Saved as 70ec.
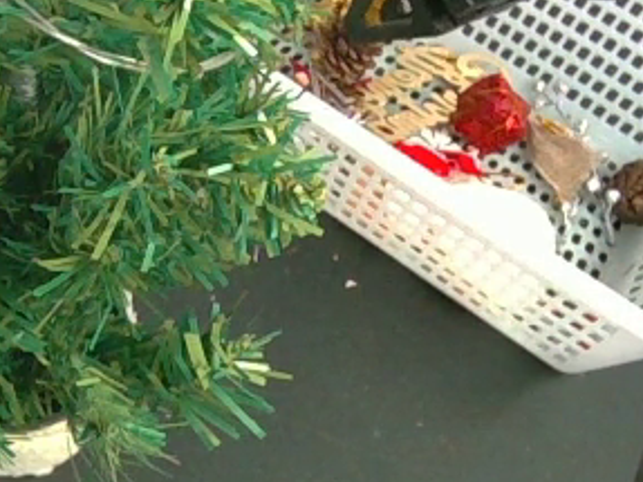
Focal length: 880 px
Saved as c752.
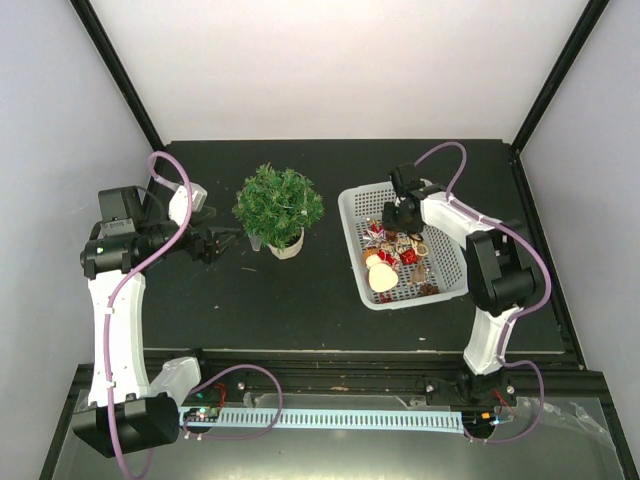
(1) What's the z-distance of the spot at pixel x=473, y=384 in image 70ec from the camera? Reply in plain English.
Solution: The distance between the lens and the spot at pixel x=473, y=384 in image 70ec is 48.6 centimetres.
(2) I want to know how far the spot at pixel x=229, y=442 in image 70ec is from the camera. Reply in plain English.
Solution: Seen from the camera, the spot at pixel x=229, y=442 in image 70ec lies at a depth of 42.4 centimetres.
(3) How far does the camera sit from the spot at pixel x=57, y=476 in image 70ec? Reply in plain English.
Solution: Relative to the camera, the spot at pixel x=57, y=476 in image 70ec sits at a depth of 38.9 centimetres.
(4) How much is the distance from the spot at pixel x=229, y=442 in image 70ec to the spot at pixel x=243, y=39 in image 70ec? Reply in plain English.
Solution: Measured point to point, the spot at pixel x=229, y=442 in image 70ec and the spot at pixel x=243, y=39 in image 70ec are 25.7 centimetres apart.
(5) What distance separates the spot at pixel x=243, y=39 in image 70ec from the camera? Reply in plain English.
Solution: The z-distance from the camera to the spot at pixel x=243, y=39 in image 70ec is 21.3 centimetres.
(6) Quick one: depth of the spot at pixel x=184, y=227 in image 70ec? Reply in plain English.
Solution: The spot at pixel x=184, y=227 in image 70ec is at a depth of 21.7 centimetres.
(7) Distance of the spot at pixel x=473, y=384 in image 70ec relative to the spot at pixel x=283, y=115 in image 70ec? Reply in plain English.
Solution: A string stretched from the spot at pixel x=283, y=115 in image 70ec to the spot at pixel x=473, y=384 in image 70ec would measure 28.9 centimetres.
